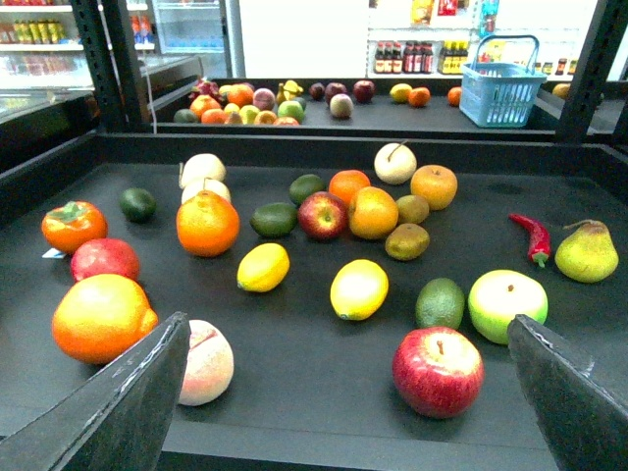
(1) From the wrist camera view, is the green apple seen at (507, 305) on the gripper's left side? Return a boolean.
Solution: False
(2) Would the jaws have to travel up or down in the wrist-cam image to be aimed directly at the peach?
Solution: down
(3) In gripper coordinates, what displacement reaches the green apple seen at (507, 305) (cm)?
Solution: 20.6 right, then 21.0 down, then 26.3 forward
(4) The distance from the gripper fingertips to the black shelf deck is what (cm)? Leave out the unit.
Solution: 33.8
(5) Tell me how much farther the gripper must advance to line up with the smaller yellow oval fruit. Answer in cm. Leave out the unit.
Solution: 36.3
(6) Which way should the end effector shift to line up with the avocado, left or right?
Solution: right
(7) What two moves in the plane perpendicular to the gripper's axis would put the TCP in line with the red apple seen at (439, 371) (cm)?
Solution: 10.1 right, then 20.2 down
